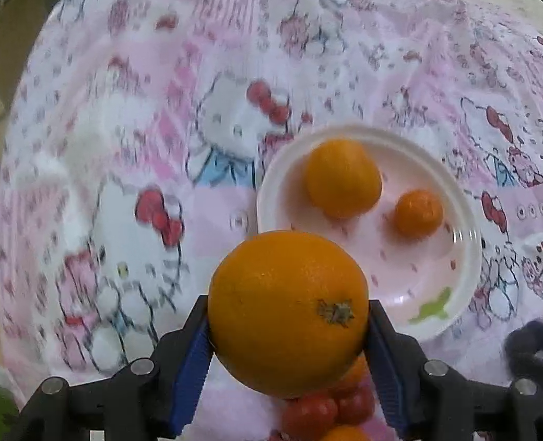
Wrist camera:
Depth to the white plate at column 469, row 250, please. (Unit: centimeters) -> Estimated at 24.5cm.
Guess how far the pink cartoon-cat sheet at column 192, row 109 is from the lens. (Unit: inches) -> Around 10.9in.
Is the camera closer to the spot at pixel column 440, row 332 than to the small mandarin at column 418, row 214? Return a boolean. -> true
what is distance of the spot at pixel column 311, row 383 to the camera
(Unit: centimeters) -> The camera is 9.5cm from the spot at pixel column 311, row 383.
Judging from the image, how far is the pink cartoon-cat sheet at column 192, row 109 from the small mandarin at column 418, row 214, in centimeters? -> Best guess: 21.8cm.
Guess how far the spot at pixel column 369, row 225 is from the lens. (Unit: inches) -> Estimated at 10.5in.
